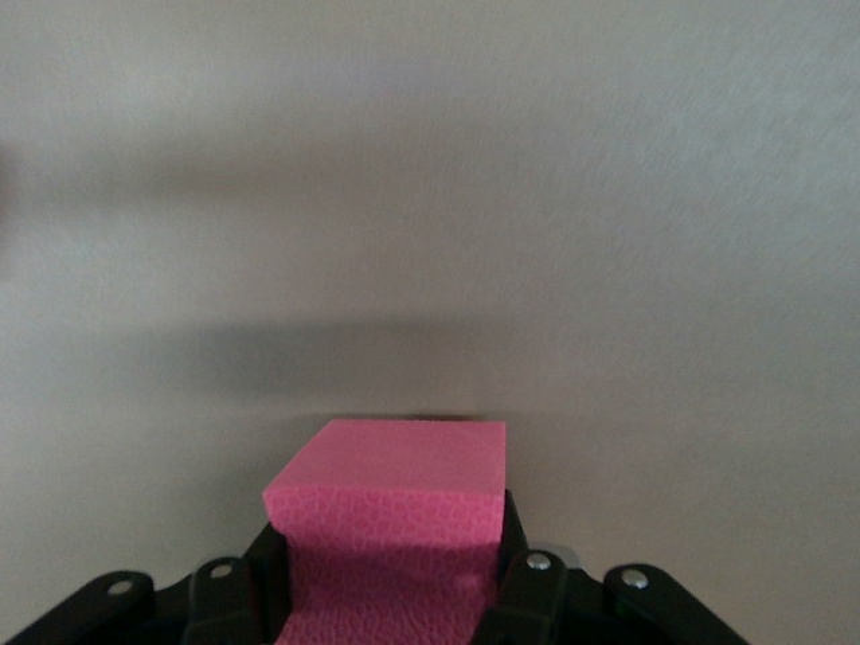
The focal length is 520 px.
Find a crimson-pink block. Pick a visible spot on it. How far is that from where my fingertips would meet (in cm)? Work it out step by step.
Where the fingertips would meet: at (399, 513), depth ~ 16.4 cm
Crimson-pink block: at (386, 509), depth ~ 12.6 cm
Ahead = object depth - fingertip depth = 12.6 - 16.4 = -3.8 cm
Right of the fingertips ~ -0.1 cm
Down from the fingertips ~ -1.5 cm
Total distance = sqrt(ahead**2 + right**2 + down**2) = sqrt((-3.8)**2 + (-0.1)**2 + (-1.5)**2) = 4.1 cm
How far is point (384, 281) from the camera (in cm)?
20.1
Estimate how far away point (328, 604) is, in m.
0.130
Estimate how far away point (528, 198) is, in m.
0.186
